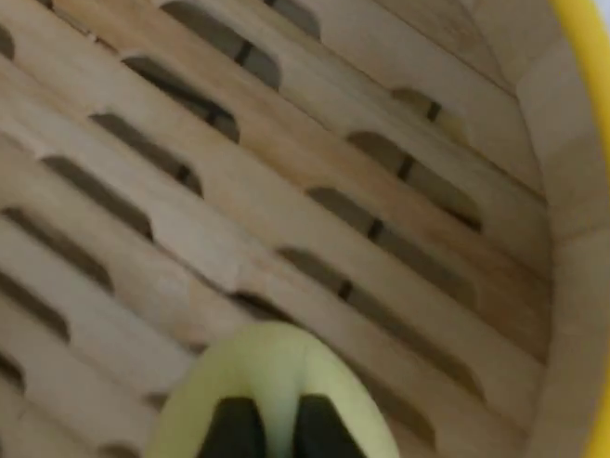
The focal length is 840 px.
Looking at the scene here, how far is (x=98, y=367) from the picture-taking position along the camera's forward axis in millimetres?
173

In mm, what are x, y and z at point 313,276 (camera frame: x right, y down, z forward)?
(2, 10, 180)

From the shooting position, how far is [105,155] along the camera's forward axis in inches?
7.08

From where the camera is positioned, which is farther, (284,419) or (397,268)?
(397,268)

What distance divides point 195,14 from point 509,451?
114 mm

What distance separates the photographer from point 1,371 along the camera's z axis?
0.175 meters

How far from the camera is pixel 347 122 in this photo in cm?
18.3

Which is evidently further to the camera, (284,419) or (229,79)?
(229,79)

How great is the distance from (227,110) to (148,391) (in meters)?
0.062

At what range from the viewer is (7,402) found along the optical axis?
172 millimetres

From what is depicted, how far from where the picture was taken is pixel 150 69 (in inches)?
7.27

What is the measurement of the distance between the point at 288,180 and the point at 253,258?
0.72 inches

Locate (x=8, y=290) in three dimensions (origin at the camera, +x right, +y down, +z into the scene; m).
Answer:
(-0.064, 0.013, 0.178)

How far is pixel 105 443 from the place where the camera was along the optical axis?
0.170 metres

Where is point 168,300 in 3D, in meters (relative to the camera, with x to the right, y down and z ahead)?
(-0.029, 0.015, 0.176)

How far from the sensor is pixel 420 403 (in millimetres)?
176

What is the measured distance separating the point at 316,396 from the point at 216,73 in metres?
0.090

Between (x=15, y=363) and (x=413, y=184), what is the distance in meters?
0.094

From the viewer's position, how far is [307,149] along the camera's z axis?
18.2 cm

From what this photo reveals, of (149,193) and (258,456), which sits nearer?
(258,456)
